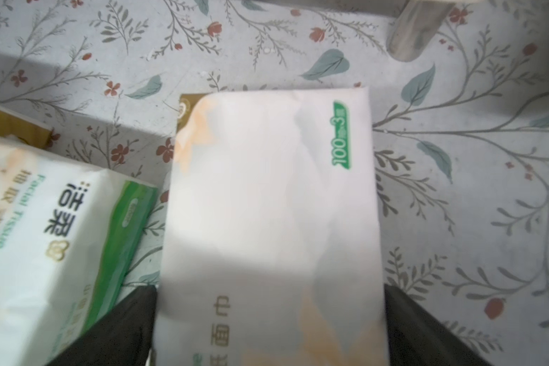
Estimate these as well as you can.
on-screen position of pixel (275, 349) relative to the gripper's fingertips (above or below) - below
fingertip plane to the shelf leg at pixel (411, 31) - 100 millimeters
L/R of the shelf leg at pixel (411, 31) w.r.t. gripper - right
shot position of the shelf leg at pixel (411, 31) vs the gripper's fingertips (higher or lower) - higher
